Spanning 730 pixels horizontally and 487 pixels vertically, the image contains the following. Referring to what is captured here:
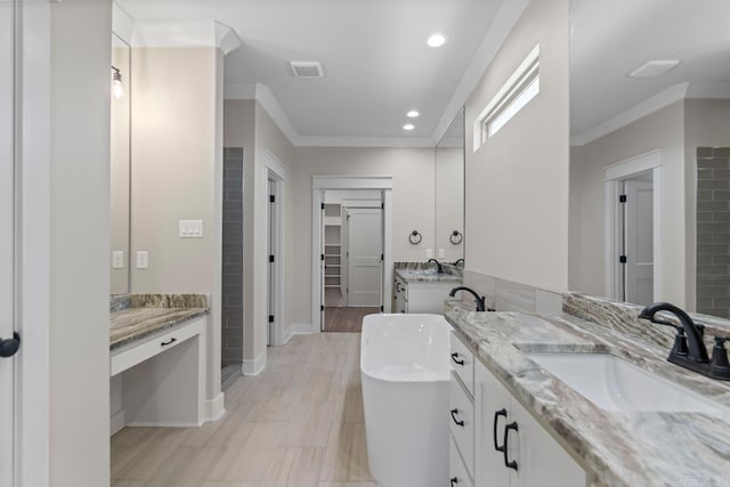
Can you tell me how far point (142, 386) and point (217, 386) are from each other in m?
0.47

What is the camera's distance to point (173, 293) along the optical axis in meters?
2.39

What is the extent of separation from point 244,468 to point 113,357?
2.95 ft

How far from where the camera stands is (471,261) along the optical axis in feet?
9.51

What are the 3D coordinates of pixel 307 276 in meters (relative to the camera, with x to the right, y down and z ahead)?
(-0.78, 0.45, 4.70)

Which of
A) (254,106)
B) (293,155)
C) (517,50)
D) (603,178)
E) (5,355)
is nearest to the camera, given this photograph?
(5,355)

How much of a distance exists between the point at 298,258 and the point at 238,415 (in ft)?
8.08

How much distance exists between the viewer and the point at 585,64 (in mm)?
1346

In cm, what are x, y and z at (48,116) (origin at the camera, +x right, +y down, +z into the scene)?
(-96, -38, 105)

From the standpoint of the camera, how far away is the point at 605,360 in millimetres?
1004

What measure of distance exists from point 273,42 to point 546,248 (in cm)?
232

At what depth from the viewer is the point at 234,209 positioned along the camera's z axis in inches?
129

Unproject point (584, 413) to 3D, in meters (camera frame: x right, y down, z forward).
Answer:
(0.39, 0.30, 0.61)

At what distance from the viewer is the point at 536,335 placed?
45.3 inches

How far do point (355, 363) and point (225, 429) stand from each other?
5.01ft

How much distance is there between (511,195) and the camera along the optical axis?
2092 mm

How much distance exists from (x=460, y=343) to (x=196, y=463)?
1.64m

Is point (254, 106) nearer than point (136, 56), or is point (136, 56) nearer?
point (136, 56)

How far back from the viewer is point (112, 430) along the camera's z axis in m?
2.23

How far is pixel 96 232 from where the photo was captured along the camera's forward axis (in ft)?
4.12

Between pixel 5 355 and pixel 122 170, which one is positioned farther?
pixel 122 170

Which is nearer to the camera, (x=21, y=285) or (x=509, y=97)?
(x=21, y=285)

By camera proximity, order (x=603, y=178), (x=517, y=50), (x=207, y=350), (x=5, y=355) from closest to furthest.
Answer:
(x=5, y=355) < (x=603, y=178) < (x=517, y=50) < (x=207, y=350)
